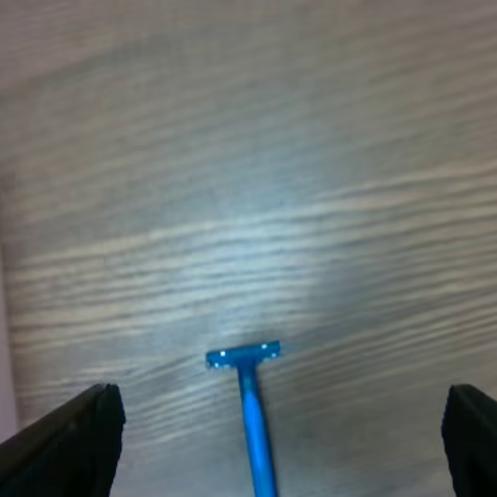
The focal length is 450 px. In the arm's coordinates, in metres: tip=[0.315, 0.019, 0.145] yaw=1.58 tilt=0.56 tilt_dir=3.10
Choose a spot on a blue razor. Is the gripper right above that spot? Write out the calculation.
Blue razor: pixel (242, 358)
Going straight down, the gripper lands at: (269, 346)
Gap right in the picture ≈ -0.015 m
Gap up in the picture ≈ -0.007 m
Picture right, in the arm's axes = (cos(yaw), sin(yaw)) = (cos(1.58), sin(1.58)) = (-0.009, 1.000)
Picture up, in the arm's axes = (-sin(yaw), cos(yaw)) = (-1.000, -0.009)
Move = gap right × picture right + gap up × picture up = -0.015 × (-0.009, 1.000) + (-0.007) × (-1.000, -0.009) = (0.007, -0.015) m
Target = tip + move = (0.315, 0.019) + (0.007, -0.015) = (0.322, 0.004) m
Length of the move = √(0.007² + (-0.015)²) = 0.017 m
Lined up (within 0.02 m)? 0.017 < 0.02, so yes
